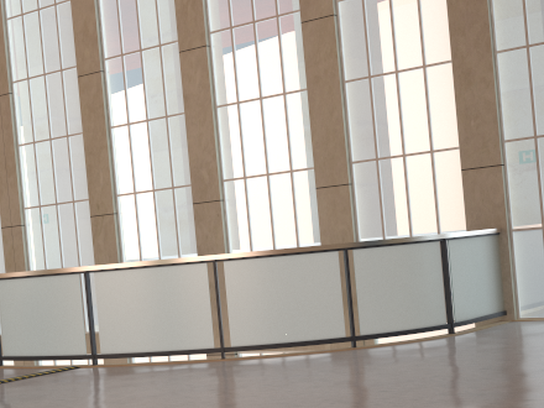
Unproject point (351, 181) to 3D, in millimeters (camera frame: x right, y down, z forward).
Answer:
(1629, -462, 23032)

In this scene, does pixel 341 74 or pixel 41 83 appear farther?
pixel 41 83

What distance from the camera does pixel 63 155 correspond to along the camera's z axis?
90.9 feet

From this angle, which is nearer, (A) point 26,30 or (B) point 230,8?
(B) point 230,8

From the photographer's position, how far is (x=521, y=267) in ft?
69.2

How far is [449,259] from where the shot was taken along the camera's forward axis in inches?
767

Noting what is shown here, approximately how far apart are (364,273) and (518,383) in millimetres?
5763

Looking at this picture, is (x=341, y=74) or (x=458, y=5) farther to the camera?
(x=341, y=74)

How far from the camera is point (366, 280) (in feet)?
60.6

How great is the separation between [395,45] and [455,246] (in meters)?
4.87

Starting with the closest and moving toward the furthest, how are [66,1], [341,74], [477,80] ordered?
[477,80], [341,74], [66,1]

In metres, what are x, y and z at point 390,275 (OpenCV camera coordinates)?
(1.96, 1.20, 18.64)

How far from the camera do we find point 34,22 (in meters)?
28.2

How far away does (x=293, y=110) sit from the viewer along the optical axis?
23.8m

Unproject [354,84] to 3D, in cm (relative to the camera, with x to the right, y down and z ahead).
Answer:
(166, -244, 2300)

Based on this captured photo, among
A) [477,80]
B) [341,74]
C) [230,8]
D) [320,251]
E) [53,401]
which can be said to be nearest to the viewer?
[53,401]

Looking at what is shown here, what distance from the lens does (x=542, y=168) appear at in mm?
20853

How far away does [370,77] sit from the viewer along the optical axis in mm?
22741

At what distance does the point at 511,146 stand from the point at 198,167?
7.29 m

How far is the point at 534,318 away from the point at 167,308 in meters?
7.10

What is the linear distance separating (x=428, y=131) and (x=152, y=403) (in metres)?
10.4

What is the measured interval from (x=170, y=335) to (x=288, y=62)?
310 inches

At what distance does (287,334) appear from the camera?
18182mm
